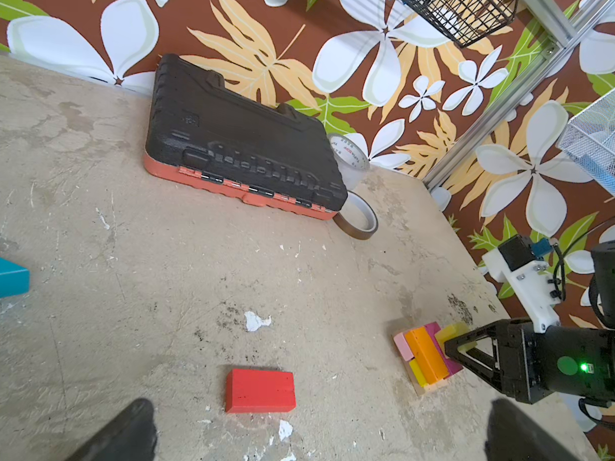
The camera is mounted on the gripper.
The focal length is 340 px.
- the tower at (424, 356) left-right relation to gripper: Right.
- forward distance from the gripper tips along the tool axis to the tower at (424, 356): 0.225 meters.
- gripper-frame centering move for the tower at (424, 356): 0.124 meters to the right, then 0.212 meters down.
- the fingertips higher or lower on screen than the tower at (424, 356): Lower.
